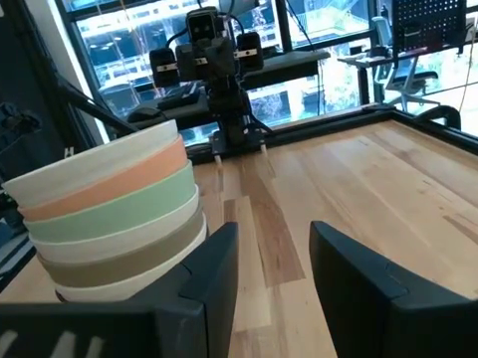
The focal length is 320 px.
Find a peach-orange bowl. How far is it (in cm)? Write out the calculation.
Location: (157, 167)
Edges: (29, 221), (184, 151)
Size in the image = √((184 − 29)² + (221 − 151)²) = 170 px
True size ≈ 12.8 cm
Depth = focal length × true size ÷ size in the image = 320 × 12.8 ÷ 170 = 24.1 cm
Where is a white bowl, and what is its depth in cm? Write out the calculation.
Location: (67, 175)
Edges: (87, 150), (98, 179)
Size in the image = √((98 − 87)² + (179 − 150)²) = 31 px
True size ≈ 2.1 cm
Depth = focal length × true size ÷ size in the image = 320 × 2.1 ÷ 31 = 21.7 cm
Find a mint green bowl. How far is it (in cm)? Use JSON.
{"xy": [148, 203], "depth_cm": 24.7}
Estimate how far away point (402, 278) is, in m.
0.067
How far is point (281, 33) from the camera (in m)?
1.477
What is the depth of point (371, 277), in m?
0.067
